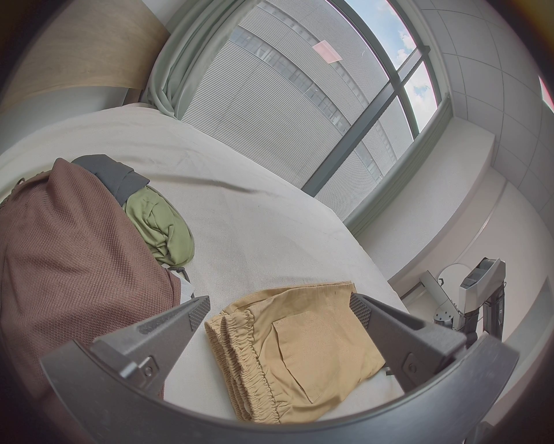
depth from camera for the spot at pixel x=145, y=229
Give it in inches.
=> 6.3 inches
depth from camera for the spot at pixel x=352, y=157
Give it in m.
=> 1.343 metres
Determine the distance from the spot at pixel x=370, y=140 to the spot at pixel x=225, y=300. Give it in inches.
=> 69.4 inches
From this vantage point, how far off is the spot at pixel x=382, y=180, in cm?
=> 160.4 centimetres
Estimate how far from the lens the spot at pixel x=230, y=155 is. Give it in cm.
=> 77.9 centimetres
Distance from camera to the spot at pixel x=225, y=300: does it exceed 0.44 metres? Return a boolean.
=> false
